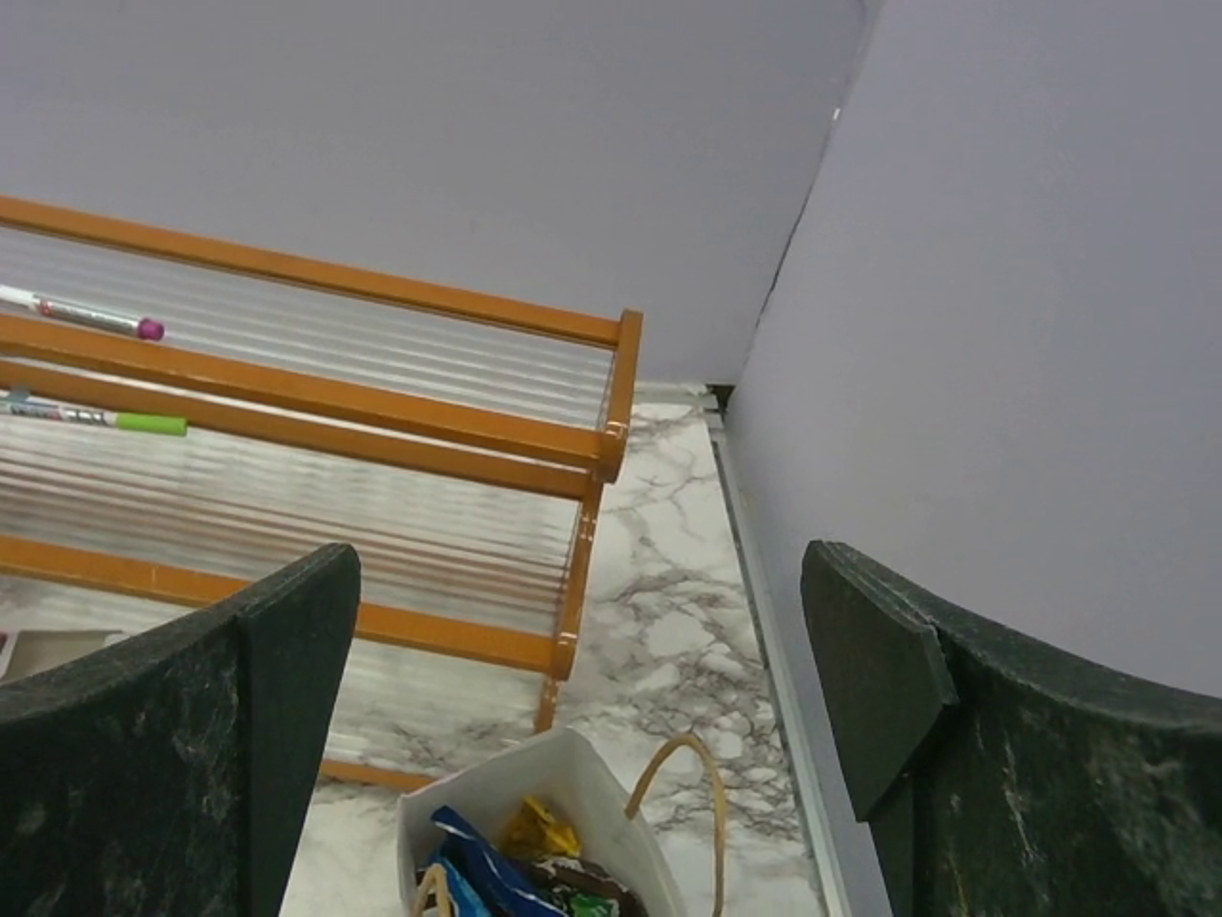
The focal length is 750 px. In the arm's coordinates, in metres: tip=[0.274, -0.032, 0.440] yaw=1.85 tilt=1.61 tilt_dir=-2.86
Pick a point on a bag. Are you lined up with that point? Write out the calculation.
Bag: pixel (558, 768)
Spot straight below the gripper: (504, 875)
Error right in the picture: about 0.023 m
Error up in the picture: about 0.051 m
Picture right, in the arm's axes = (cos(yaw), sin(yaw)) = (cos(1.85), sin(1.85)) = (-0.276, 0.961)
Picture up, in the arm's axes = (-sin(yaw), cos(yaw)) = (-0.961, -0.276)
Move = error right * picture right + error up * picture up = 0.023 * (-0.276, 0.961) + 0.051 * (-0.961, -0.276) = (-0.055, 0.008) m
Goal = tip + move = (0.274, -0.032) + (-0.055, 0.008) = (0.219, -0.024) m
Length of the move = sqrt((-0.055)^2 + 0.008^2) = 0.056 m
Lined up (within 0.02 m)? 0.056 >= 0.02, so no
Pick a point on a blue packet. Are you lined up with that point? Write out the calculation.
Blue packet: pixel (489, 874)
Spot straight below the gripper: (504, 875)
Error right in the picture: about -0.007 m
Error up in the picture: about 0.000 m
Picture right, in the arm's axes = (cos(yaw), sin(yaw)) = (cos(1.85), sin(1.85)) = (-0.276, 0.961)
Picture up, in the arm's axes = (-sin(yaw), cos(yaw)) = (-0.961, -0.276)
Move = error right * picture right + error up * picture up = -0.007 * (-0.276, 0.961) + 0.000 * (-0.961, -0.276) = (0.002, -0.007) m
Goal = tip + move = (0.274, -0.032) + (0.002, -0.007) = (0.276, -0.039) m
Length of the move = sqrt(0.002^2 + (-0.007)^2) = 0.007 m
Lined up (within 0.02 m)? 0.007 < 0.02, so yes
